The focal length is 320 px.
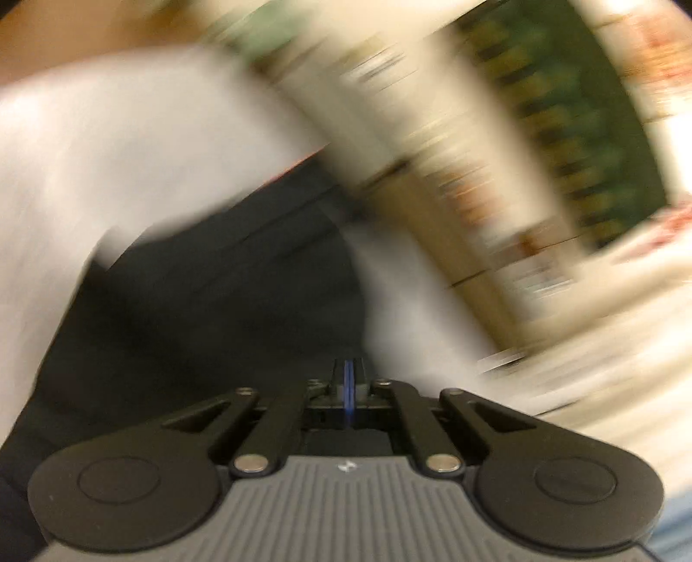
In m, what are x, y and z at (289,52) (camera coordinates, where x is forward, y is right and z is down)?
(1.284, -0.300, -1.230)

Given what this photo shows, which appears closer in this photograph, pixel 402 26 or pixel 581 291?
pixel 402 26

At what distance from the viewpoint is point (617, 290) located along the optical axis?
1560 millimetres

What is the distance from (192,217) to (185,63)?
298 millimetres

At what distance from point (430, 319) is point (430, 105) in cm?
135.5

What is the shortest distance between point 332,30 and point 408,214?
42.27 inches

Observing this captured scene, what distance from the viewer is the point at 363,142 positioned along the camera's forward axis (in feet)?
4.10

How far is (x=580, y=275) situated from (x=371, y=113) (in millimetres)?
1542

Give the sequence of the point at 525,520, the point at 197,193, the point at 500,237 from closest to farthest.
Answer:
the point at 525,520, the point at 197,193, the point at 500,237

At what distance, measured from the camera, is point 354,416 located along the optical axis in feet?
0.31

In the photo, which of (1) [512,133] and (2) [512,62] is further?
(1) [512,133]

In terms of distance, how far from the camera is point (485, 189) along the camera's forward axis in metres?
1.54

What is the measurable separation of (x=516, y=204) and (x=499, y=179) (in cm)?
16.9

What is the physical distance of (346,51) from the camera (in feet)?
4.22

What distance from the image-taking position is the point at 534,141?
48.45 inches

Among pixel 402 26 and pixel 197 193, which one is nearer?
pixel 197 193

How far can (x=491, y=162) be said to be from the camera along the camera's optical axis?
1451mm

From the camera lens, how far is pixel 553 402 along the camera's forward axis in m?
1.65

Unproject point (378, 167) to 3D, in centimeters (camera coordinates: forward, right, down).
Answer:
(129.4, 12.5, -53.9)

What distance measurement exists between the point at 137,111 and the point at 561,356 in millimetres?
2150

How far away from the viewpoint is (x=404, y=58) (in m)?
1.26

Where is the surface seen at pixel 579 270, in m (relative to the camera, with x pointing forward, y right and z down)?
(1.600, 1.415, -0.143)

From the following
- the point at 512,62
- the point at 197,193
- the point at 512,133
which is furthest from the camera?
the point at 512,133
